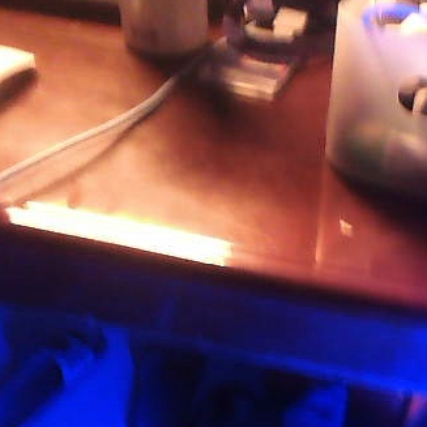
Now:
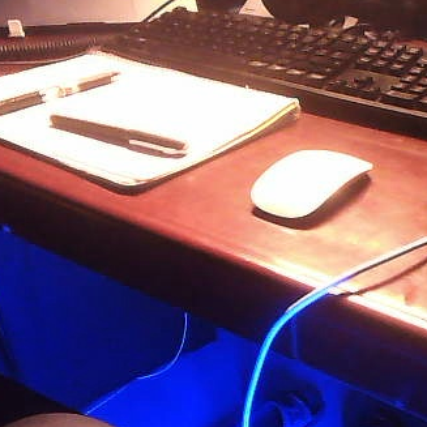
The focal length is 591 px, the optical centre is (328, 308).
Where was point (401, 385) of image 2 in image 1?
[85, 300]
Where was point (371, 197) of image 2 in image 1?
[35, 94]
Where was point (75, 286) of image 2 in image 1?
out of view
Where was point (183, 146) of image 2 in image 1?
out of view
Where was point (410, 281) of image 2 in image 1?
[78, 182]
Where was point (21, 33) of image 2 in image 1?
out of view
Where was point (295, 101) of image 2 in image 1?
out of view
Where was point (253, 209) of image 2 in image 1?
out of view
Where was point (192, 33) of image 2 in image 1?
out of view
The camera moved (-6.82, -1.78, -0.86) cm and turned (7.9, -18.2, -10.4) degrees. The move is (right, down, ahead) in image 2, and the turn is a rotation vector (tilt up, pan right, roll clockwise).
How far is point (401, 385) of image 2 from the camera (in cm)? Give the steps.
In image 1: (85, 300)
Lens distortion: small
With the camera's turn undone = (85, 300) rotated by (-7.9, 18.2, 10.4) degrees = (282, 355)
Shift in x = 282 − 401 = -119 px
Pixels from centre = 282 − 328 = -46 px
Depth = (focal length × move right − pixels from centre × move ahead) / shift = (591 × (-6.82) − (-46) × (-0.86)) / (-119) = (-4030.62 − 39.56) / (-119) = -4070.18 / (-119) = 34.2 cm
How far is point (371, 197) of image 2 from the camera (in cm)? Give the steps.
In image 1: (35, 94)
Lens distortion: small
With the camera's turn undone = (35, 94) rotated by (-7.9, 18.2, 10.4) degrees = (279, 169)
Shift in x = 279 − 371 = -92 px
Pixels from centre = 279 − 328 = -49 px
Depth = (focal length × move right − pixels from centre × move ahead) / shift = (591 × (-6.82) − (-49) × (-0.86)) / (-92) = (-4030.62 − 42.14) / (-92) = -4072.76 / (-92) = 44.3 cm
